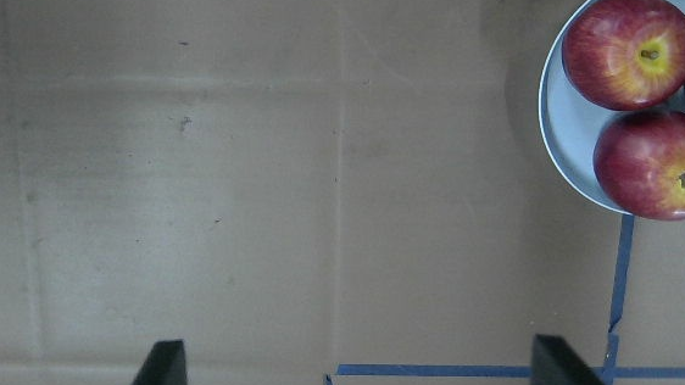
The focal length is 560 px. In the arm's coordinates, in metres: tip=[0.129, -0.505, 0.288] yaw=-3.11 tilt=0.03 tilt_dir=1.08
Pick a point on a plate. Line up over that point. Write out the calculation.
Plate: pixel (572, 122)
Where the gripper would land: (335, 178)
Error right in the image ≈ 0.179 m
Error up in the image ≈ 0.041 m
Image right, in the arm's axes = (cos(yaw), sin(yaw)) = (cos(-3.11), sin(-3.11)) = (-1.000, -0.032)
Image up, in the arm's axes = (-sin(yaw), cos(yaw)) = (0.032, -1.000)
Move = error right × image right + error up × image up = 0.179 × (-1.000, -0.032) + 0.041 × (0.032, -1.000) = (-0.178, -0.047) m
Goal = tip + move = (0.129, -0.505) + (-0.178, -0.047) = (-0.049, -0.552) m
Distance to move = √((-0.178)² + (-0.047)²) = 0.184 m
Lined up already (within 0.02 m)? 0.184 ≥ 0.02, so no
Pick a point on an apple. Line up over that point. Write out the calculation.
Apple: pixel (631, 44)
Where the gripper would land: (335, 178)
Error right in the image ≈ 0.186 m
Error up in the image ≈ 0.095 m
Image right, in the arm's axes = (cos(yaw), sin(yaw)) = (cos(-3.11), sin(-3.11)) = (-1.000, -0.032)
Image up, in the arm's axes = (-sin(yaw), cos(yaw)) = (0.032, -1.000)
Move = error right × image right + error up × image up = 0.186 × (-1.000, -0.032) + 0.095 × (0.032, -1.000) = (-0.183, -0.101) m
Goal = tip + move = (0.129, -0.505) + (-0.183, -0.101) = (-0.054, -0.606) m
Distance to move = √((-0.183)² + (-0.101)²) = 0.209 m
Lined up already (within 0.02 m)? 0.209 ≥ 0.02, so no
